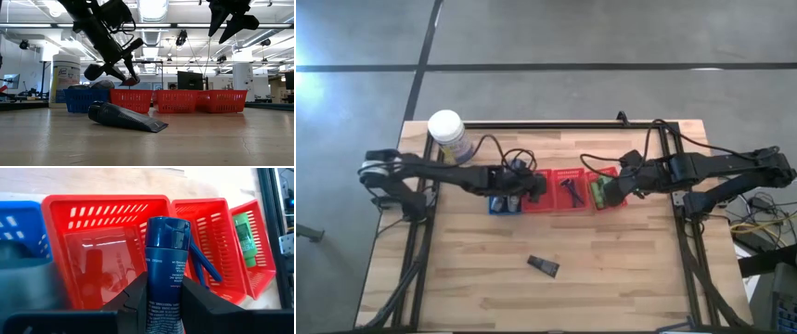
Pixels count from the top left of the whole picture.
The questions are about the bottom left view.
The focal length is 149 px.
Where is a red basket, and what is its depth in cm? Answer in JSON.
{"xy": [106, 242], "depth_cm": 18.9}
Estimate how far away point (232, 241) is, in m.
0.232
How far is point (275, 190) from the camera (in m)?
0.426
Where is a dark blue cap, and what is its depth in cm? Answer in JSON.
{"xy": [166, 235], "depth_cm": 8.2}
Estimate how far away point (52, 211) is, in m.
0.115
